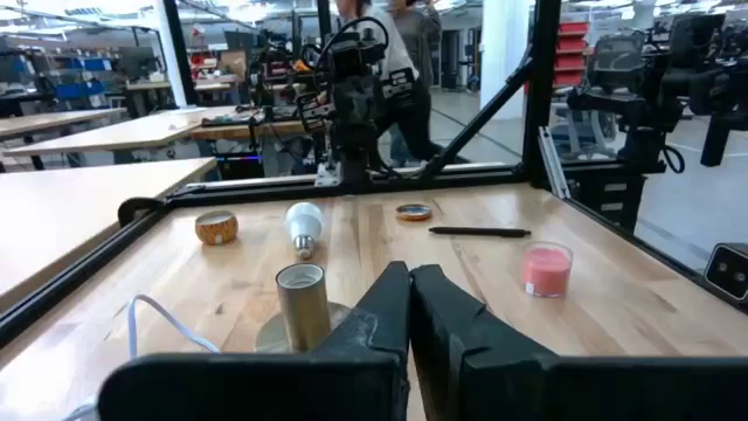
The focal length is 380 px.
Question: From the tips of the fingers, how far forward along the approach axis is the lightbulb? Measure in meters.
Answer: 0.395

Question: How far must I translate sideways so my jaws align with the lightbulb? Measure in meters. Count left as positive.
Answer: +0.110

